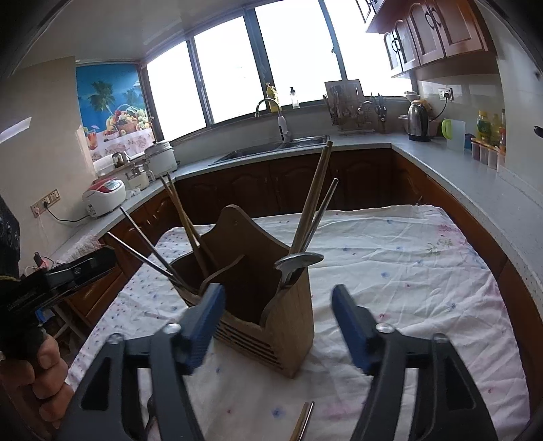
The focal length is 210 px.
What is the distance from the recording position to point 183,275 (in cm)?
22.9

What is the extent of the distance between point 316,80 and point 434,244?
5.663 ft

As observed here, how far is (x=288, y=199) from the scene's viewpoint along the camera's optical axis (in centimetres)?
128.9

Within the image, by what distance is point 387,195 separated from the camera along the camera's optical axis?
1117 millimetres

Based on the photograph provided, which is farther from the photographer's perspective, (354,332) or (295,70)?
(295,70)

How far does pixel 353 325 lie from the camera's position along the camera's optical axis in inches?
3.03

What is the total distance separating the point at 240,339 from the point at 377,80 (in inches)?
78.69

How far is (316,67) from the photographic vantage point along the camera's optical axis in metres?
1.36

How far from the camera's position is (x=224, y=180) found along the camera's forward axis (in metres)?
1.30

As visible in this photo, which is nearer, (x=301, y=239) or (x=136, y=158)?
(x=301, y=239)

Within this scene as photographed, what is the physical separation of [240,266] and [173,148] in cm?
219.9

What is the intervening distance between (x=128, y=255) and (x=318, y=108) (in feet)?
5.57

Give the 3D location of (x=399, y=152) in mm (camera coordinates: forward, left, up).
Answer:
(840, -604, 392)

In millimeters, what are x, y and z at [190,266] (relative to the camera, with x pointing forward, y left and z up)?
(237, 103, -41)

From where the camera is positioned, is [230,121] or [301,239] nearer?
[301,239]

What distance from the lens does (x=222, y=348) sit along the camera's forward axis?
25.9cm

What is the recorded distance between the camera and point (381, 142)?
980 mm
